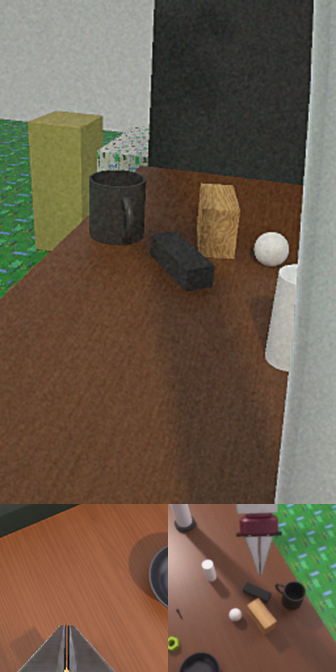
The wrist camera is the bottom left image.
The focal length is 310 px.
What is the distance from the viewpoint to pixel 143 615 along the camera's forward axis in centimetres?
51.9

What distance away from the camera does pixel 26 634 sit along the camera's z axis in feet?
1.669

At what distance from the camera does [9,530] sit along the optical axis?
2.409 feet

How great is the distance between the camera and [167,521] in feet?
1.895
